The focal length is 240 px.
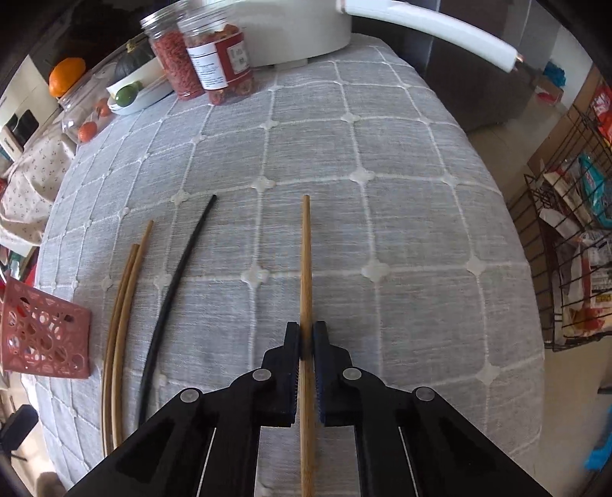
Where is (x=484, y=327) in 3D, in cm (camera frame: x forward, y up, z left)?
(11.3, -3.7, -11.0)

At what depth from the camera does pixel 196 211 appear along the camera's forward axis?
0.524 feet

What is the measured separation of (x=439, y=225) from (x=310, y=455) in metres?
0.16

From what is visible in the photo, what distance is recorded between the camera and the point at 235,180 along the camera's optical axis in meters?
0.16

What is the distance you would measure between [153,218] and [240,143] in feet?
0.32

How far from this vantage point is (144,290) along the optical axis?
0.14m

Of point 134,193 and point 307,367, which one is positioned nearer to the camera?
point 307,367

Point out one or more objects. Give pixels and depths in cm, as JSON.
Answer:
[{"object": "bamboo chopstick", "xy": [306, 260], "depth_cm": 13.3}, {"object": "grey checked tablecloth", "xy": [401, 229], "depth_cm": 13.9}]

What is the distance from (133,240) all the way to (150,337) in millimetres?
85

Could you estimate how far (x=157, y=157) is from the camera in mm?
187

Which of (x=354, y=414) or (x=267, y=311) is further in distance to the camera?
(x=267, y=311)

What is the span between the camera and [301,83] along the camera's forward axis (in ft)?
0.65

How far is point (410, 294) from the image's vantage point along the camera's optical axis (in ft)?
0.42

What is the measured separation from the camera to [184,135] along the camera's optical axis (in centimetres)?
19.1

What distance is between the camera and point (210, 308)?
136mm

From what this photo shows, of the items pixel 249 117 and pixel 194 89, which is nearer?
pixel 249 117

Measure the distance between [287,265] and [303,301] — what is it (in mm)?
27

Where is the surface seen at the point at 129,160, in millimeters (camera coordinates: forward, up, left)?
(193, 125, 206)
